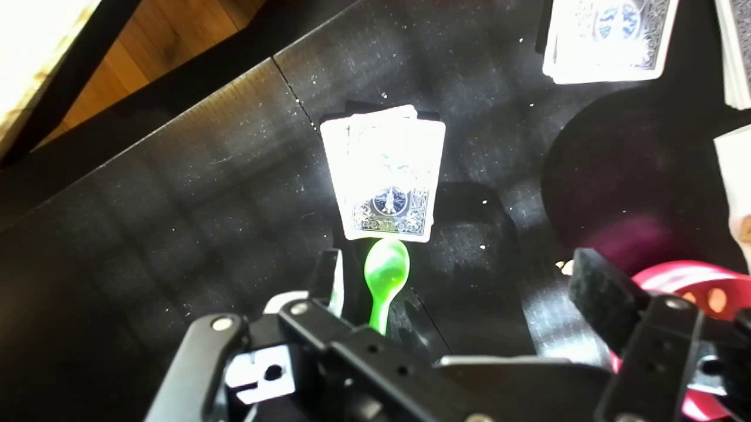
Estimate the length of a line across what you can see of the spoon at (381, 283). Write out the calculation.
Physical size ≈ 2.8 cm
Edge pixels: (364, 278), (400, 290)
Apparent size = √((400 - 364)² + (290 - 278)²) = 38 px
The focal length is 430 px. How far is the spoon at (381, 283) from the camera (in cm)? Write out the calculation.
Depth = focal length × physical size / apparent size = 430 × 2.8 / 38 = 31.7 cm
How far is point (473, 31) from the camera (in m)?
0.26
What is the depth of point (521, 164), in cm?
29.4
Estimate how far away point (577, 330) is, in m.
0.34
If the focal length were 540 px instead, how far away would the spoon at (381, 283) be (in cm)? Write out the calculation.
Depth = focal length × physical size / apparent size = 540 × 2.8 / 38 = 39.8 cm
